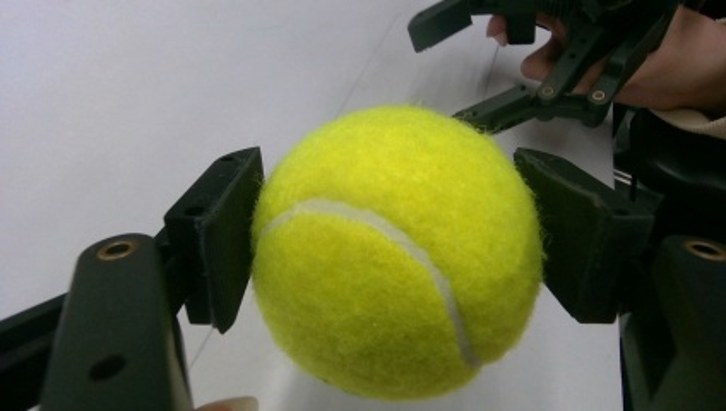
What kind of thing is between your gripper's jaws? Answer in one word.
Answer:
Ball
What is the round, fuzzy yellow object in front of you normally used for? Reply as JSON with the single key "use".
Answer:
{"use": "playing tennis"}
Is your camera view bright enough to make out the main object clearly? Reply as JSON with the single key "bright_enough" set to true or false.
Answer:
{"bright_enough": true}
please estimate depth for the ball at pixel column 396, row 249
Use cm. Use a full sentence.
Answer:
The estimated depth of the ball at pixel column 396, row 249 from the camera is 7.0 cm.
